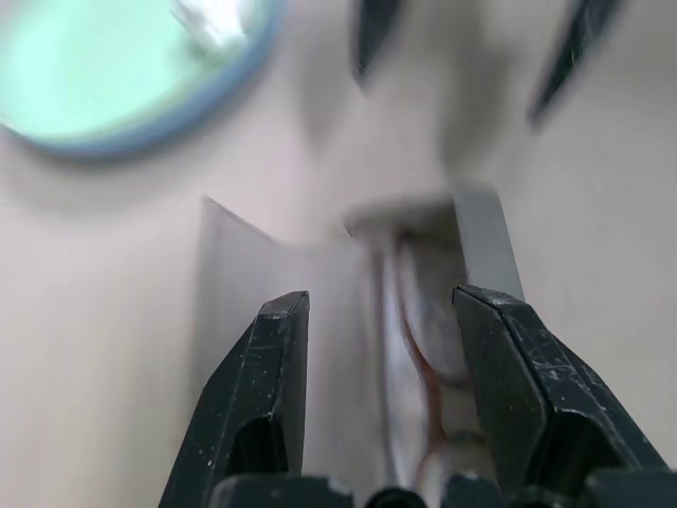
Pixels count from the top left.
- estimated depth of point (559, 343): 2.8 in
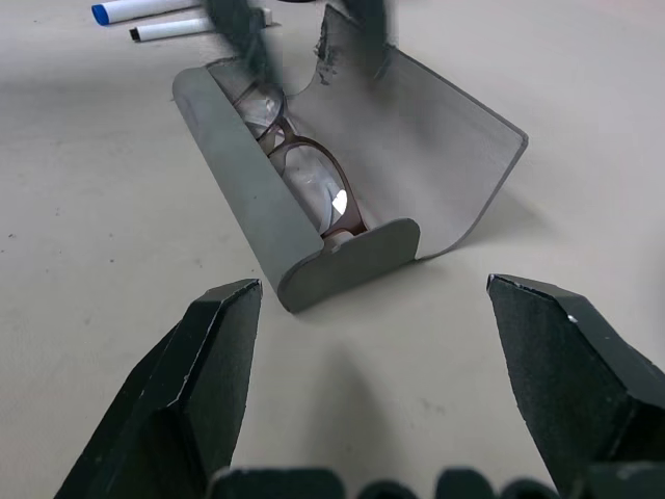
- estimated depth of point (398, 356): 5.4 in
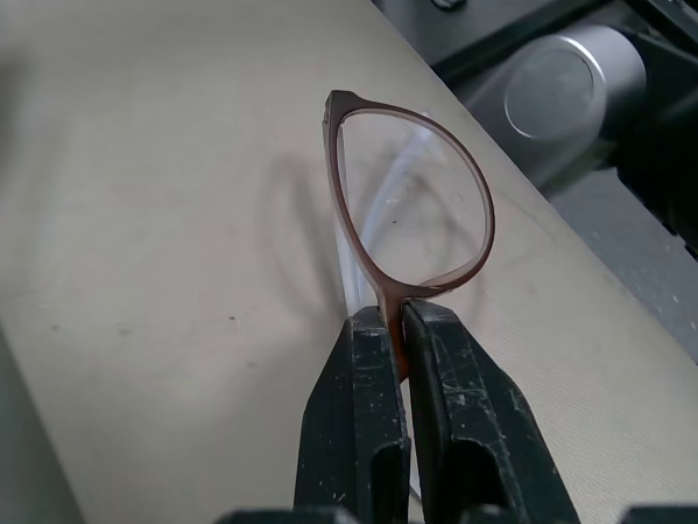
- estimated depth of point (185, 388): 4.6 in
